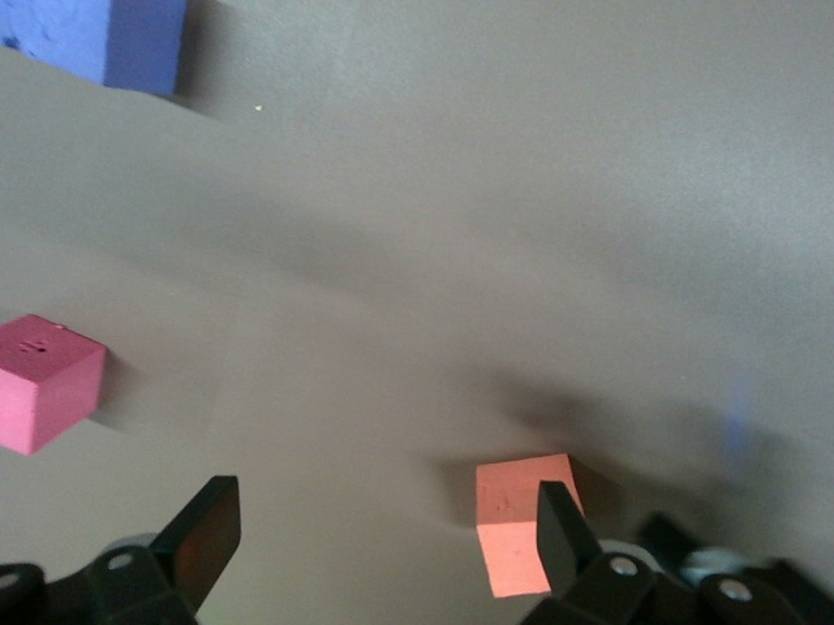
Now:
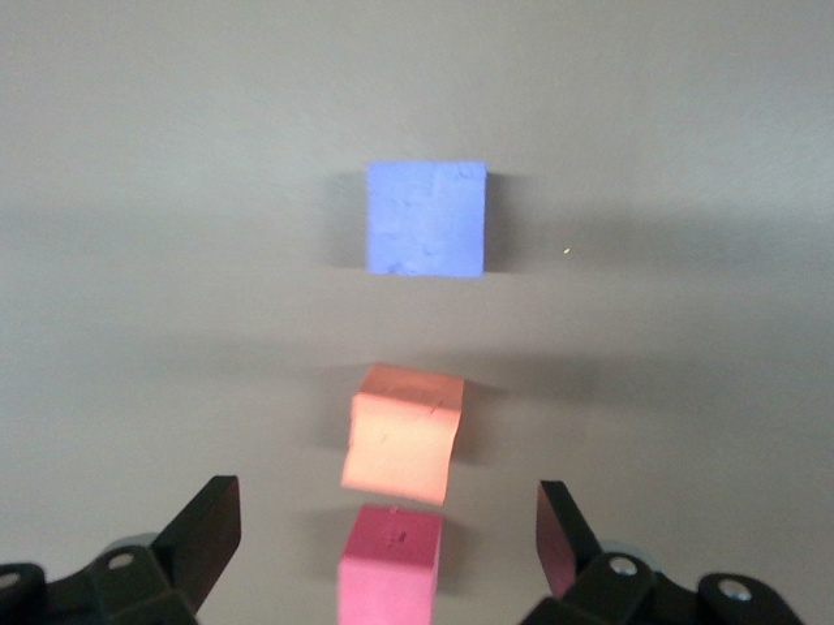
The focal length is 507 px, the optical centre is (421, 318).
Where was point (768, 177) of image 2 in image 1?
[467, 96]
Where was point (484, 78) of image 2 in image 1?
out of view
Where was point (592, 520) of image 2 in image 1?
[244, 392]
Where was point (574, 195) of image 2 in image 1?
[275, 49]
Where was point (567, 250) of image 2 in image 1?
[259, 107]
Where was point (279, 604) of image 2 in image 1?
out of view
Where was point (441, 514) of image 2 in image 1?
[106, 345]
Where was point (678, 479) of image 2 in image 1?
[326, 377]
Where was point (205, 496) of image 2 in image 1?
on the gripper
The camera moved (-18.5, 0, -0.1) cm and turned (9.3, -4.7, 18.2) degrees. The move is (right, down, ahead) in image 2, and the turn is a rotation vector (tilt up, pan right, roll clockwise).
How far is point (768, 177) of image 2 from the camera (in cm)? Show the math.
In image 1: (467, 96)
Lens distortion: small
Without the rotation = (467, 96) rotated by (-9.3, 4.7, -18.2) degrees = (449, 177)
Shift in x = 449 − 768 = -319 px
Pixels from centre = 449 − 421 = 28 px
Depth = (focal length × move right − pixels from centre × move ahead) ÷ shift = (507 × (-18.5) − 28 × (-0.1)) ÷ (-319) = (-9379.5 − (-2.8)) ÷ (-319) = -9376.7 ÷ (-319) = 29.4 cm
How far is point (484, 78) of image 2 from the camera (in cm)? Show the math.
In image 1: out of view, so can't triangulate
Estimated depth ≈ 29.7 cm
